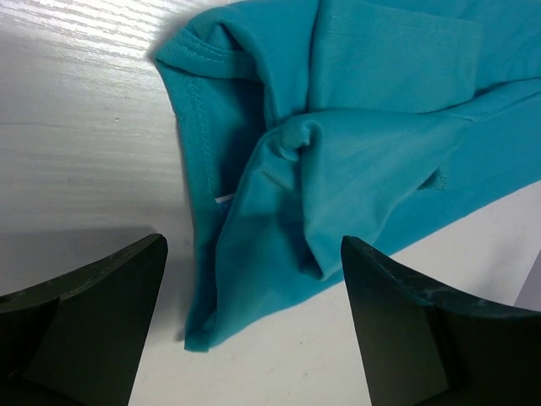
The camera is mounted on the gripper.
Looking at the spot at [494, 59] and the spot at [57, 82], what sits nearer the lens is the spot at [57, 82].
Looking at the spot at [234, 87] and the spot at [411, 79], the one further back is the spot at [411, 79].
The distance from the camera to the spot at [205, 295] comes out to 182 mm.
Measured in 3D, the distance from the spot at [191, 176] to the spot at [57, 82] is 62 mm.
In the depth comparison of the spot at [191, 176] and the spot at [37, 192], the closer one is the spot at [37, 192].
